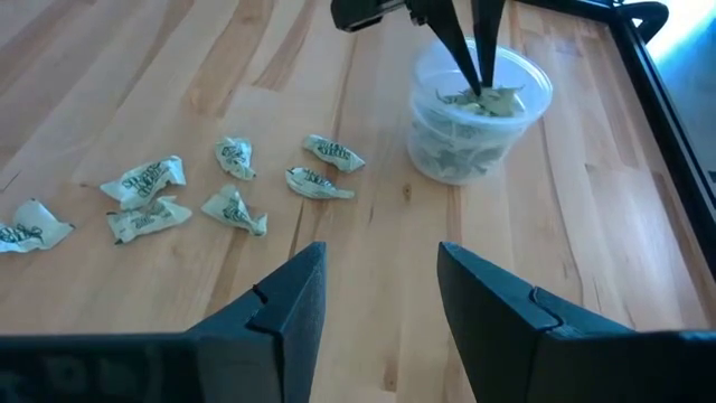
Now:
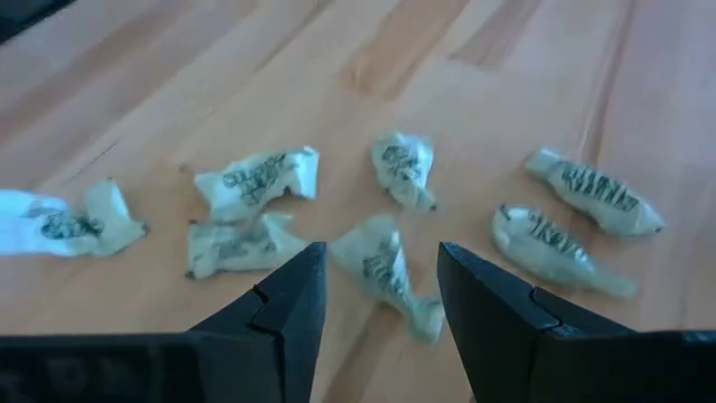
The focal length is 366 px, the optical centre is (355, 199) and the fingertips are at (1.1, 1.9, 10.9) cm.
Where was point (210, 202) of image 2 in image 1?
[119, 199]
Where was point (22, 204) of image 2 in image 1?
out of view
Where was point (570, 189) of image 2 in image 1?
[322, 153]
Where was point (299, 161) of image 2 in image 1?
[170, 165]
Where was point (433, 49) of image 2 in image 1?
[241, 80]
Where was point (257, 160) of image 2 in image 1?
[141, 169]
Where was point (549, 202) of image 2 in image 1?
[315, 161]
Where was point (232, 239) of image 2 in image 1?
[142, 215]
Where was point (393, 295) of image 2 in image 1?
[242, 222]
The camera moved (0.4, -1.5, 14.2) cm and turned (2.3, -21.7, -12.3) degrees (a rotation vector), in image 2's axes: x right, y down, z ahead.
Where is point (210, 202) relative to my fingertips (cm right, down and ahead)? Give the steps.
Match in image 1: (119, 199)
Lens distortion: small
Without the rotation = (119, 199) rotated by (-2.3, 21.7, 12.3) degrees = (285, 183)
Disparity in x = 285 - 210 = 75 px
Pixels from centre = 285 - 355 = -70 px
Depth = (focal length * move right - pixels from centre * move ahead) / disparity = (366 * 0.4 - (-70) * 14.2) / 75 = (146.4 - (-994)) / 75 = 1140.4 / 75 = 15.2 cm
Right of the camera = (x - centre x) * depth / focal length = (210 - 355) * 15.2 / 366 = -6.0 cm
Down from the camera = (y - centre y) * depth / focal length = (202 - 199) * 15.2 / 366 = 0.1 cm
From the fingertips = (right, down, depth) - fingertips = (-6.0, 0.1, 15.2) - (1.1, 1.9, 10.9) = (-7.1, -1.8, 4.3) cm
Would the fingertips close on that exact spot? no
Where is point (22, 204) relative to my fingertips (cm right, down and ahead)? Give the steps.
Match in image 1: out of view, so can't triangulate
Depth by eye: about 15.0 cm
Right of the camera: about -13.8 cm
Down from the camera: about 0.2 cm
From the fingertips = (right, down, depth) - fingertips = (-13.8, 0.2, 15.0) - (1.1, 1.9, 10.9) = (-14.9, -1.7, 4.1) cm
Would the fingertips close on that exact spot? no
